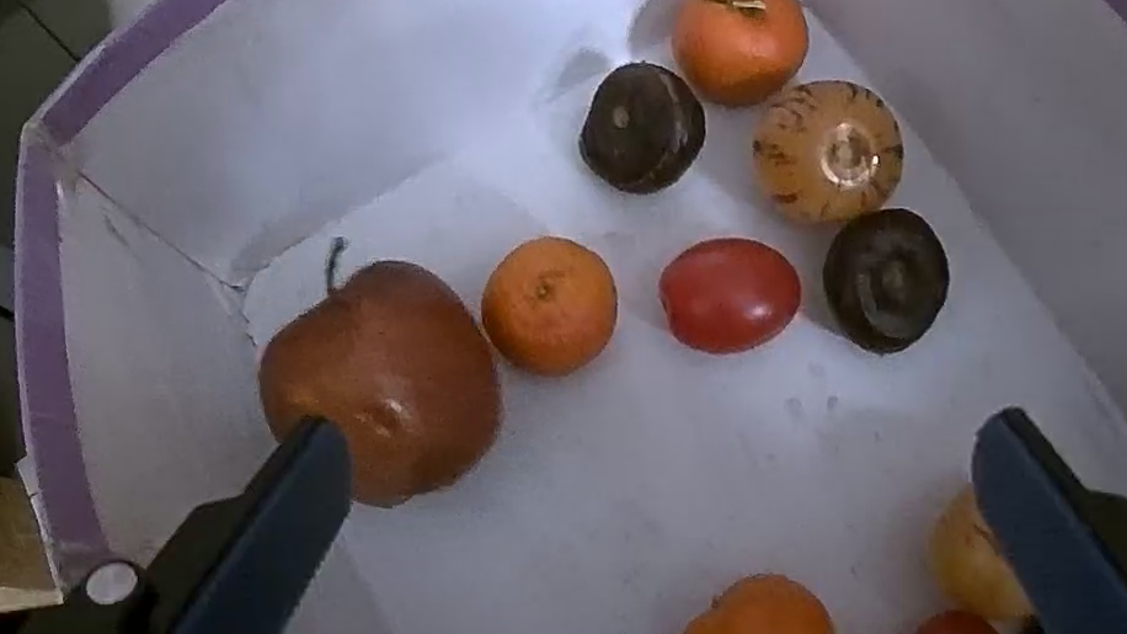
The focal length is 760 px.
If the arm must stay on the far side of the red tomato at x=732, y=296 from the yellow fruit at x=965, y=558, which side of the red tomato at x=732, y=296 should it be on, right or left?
Left.
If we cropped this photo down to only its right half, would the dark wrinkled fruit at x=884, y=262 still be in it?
Yes.
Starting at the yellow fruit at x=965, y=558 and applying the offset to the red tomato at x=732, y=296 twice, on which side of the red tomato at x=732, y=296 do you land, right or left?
Left.
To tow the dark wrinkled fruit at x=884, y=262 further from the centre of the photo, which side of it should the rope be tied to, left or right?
Right.
